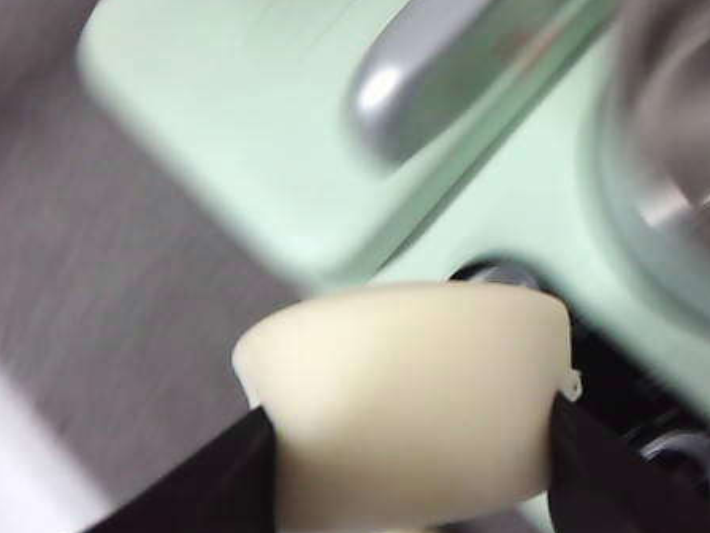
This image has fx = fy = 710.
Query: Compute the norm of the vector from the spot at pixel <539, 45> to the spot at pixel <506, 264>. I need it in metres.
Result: About 0.085m apart.
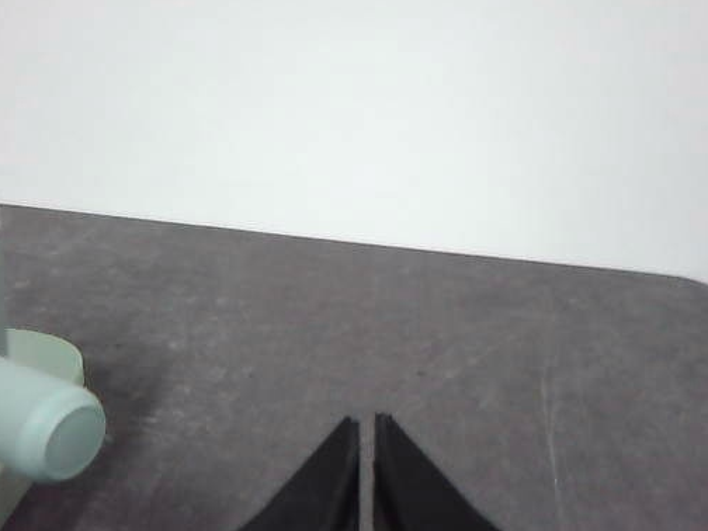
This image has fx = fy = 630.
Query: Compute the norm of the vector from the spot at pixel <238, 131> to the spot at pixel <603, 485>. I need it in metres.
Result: About 0.510m apart.
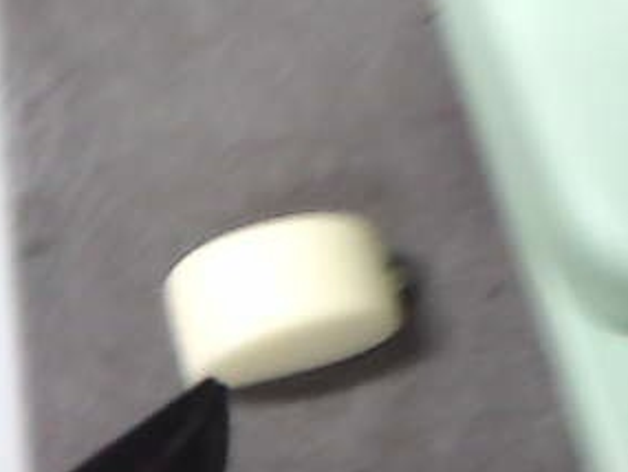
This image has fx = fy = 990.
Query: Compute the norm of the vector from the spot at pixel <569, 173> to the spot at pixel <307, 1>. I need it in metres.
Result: About 0.161m apart.
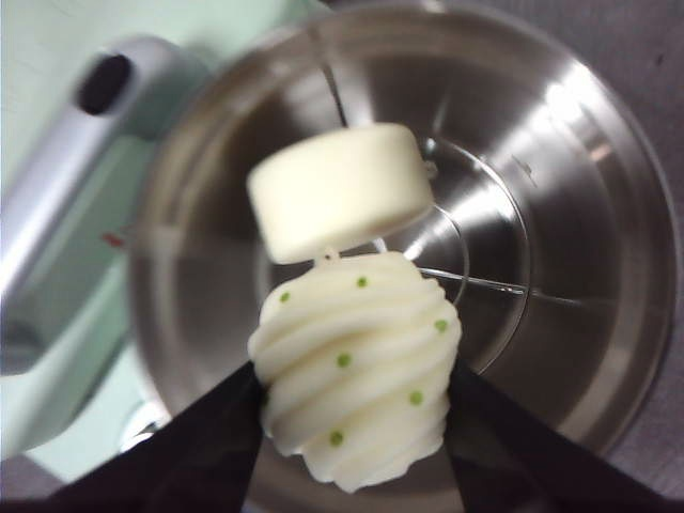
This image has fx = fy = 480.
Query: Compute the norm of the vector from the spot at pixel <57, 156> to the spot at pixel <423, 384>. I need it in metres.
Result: About 0.141m apart.
